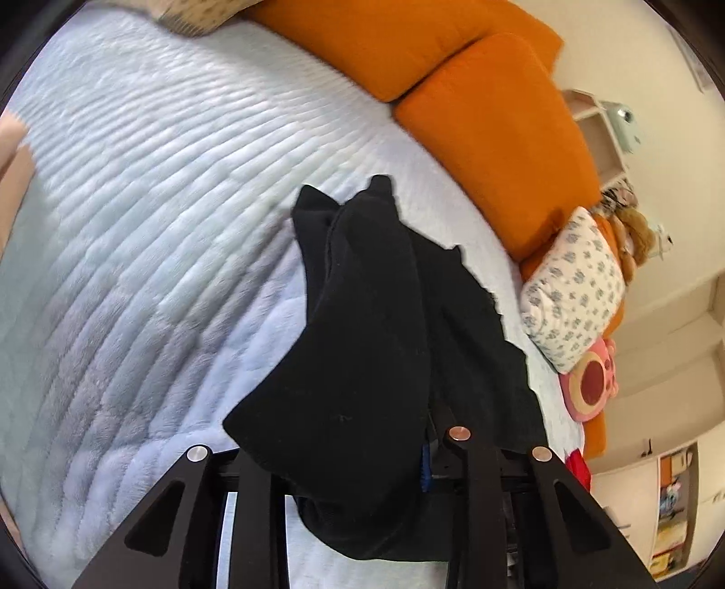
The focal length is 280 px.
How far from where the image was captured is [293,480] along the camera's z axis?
61 mm

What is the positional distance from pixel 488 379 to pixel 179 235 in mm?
335

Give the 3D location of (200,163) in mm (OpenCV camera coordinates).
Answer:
(-128, -116, 167)

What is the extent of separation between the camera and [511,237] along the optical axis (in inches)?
27.80

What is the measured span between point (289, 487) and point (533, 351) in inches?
29.03

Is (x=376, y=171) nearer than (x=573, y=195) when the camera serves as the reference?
Yes

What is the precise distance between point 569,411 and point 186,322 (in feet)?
3.70

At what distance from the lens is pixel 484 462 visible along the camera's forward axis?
2.45 inches

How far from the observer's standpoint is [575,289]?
1.924ft

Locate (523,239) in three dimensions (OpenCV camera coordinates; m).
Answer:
(0.459, -0.212, 0.699)

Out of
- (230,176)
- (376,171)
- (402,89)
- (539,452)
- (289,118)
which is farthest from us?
(402,89)

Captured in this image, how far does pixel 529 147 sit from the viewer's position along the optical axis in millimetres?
507

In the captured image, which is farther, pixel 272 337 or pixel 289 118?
pixel 289 118

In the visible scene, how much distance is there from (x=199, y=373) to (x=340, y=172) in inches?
10.34

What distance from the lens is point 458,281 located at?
1.047 ft

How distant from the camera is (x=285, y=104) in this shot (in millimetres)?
273

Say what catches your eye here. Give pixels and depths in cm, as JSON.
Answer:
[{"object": "pale blue quilted bed cover", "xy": [150, 218], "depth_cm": 13.0}]

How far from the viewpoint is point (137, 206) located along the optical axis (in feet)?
0.41
